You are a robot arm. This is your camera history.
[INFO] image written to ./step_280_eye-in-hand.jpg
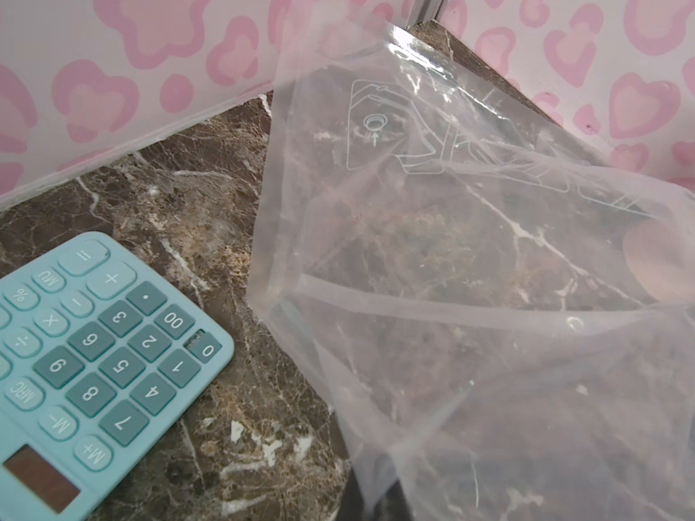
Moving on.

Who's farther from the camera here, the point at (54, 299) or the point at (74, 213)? point at (74, 213)
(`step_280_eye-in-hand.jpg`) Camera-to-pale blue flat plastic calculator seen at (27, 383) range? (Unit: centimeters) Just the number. 18.7
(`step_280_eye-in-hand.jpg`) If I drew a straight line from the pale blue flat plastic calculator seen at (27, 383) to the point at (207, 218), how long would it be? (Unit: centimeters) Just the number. 13.4
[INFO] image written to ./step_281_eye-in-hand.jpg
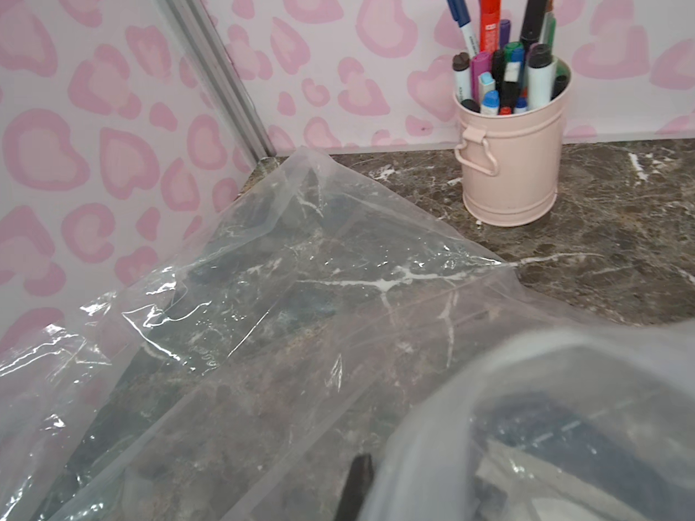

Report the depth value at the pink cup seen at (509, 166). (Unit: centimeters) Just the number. 30.4
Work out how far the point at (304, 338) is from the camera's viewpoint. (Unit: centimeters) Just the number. 35.3
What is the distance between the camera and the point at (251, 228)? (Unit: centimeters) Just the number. 48.6
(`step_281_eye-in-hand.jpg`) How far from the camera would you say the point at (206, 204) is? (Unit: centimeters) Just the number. 54.0
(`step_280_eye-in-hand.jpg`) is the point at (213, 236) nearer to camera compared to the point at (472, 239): Yes
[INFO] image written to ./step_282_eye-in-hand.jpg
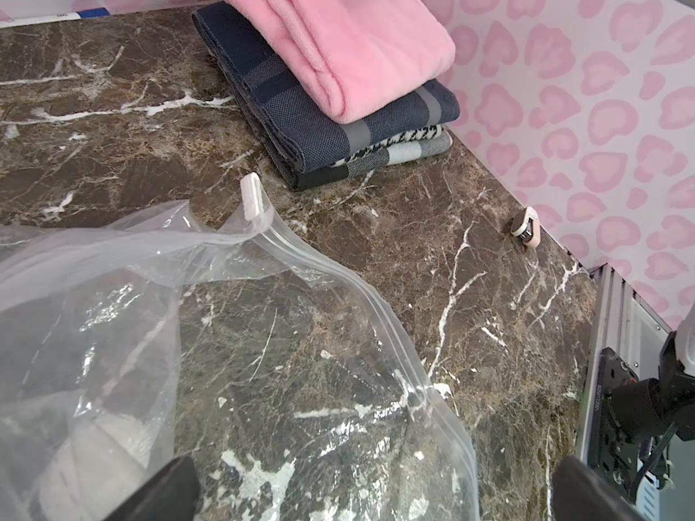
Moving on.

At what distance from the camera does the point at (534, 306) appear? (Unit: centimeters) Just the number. 50.7
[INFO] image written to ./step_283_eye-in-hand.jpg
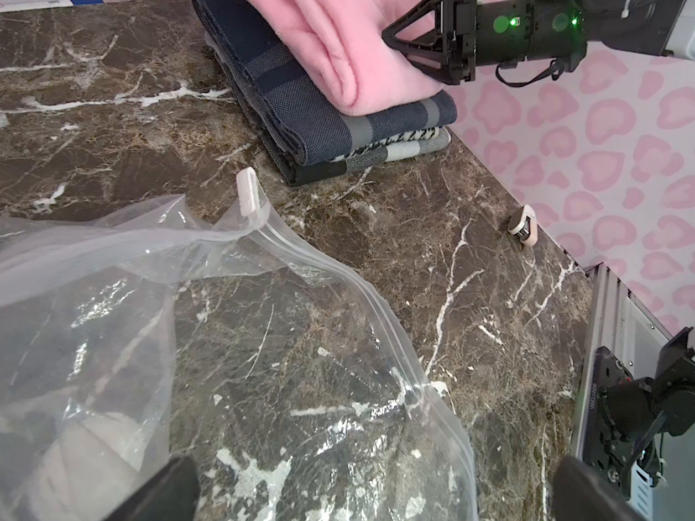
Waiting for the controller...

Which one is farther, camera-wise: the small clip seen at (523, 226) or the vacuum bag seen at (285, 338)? small clip
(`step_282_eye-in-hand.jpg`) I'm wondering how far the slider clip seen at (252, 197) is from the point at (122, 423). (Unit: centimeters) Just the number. 16.3
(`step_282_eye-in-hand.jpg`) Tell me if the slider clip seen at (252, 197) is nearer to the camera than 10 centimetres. No
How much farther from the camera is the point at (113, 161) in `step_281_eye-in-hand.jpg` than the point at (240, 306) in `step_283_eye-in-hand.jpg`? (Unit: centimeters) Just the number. 11.2
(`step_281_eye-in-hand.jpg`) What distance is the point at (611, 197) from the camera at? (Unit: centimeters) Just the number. 33.7
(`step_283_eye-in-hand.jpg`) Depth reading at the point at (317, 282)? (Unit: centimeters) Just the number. 36.6
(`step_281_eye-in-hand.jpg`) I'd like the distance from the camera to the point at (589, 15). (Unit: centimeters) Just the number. 33.7
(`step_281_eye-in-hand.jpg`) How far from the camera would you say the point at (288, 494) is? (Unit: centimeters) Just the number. 27.3
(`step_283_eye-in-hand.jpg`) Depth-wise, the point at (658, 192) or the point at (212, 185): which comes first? point at (212, 185)
